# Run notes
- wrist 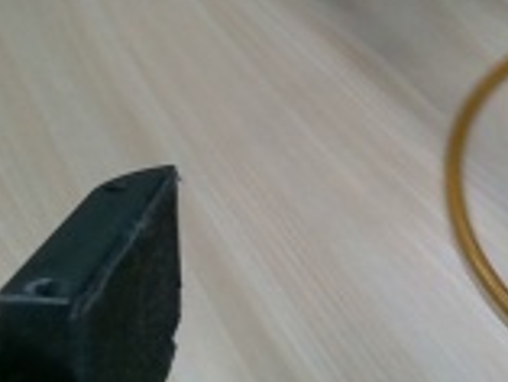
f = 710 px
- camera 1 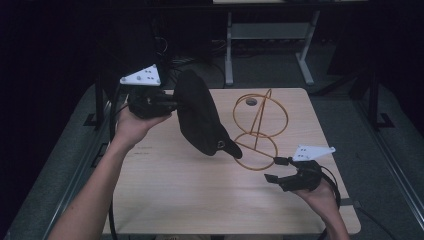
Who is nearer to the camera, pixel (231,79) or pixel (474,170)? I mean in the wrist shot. pixel (474,170)
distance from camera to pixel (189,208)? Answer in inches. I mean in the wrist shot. 9.5
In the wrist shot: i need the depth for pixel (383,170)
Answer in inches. 9.3
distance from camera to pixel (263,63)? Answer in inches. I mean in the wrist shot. 11.0
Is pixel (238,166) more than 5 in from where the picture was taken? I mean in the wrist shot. Yes
